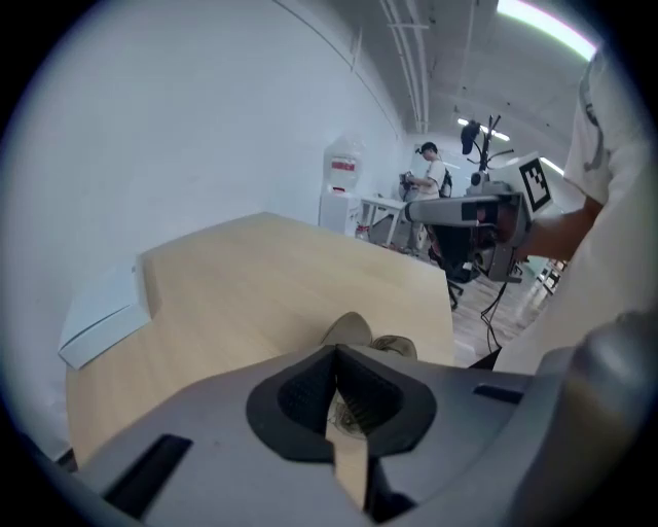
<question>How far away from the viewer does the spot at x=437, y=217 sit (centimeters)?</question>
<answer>about 14.3 cm</answer>
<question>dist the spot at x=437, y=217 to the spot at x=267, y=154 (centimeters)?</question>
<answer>about 95.9 cm</answer>
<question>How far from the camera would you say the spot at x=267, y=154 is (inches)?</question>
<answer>about 29.3 in</answer>
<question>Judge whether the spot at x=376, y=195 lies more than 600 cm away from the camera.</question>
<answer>nope</answer>
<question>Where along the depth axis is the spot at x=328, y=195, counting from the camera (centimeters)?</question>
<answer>about 128.5 cm</answer>
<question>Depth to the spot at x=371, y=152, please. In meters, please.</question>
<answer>about 1.928 m</answer>
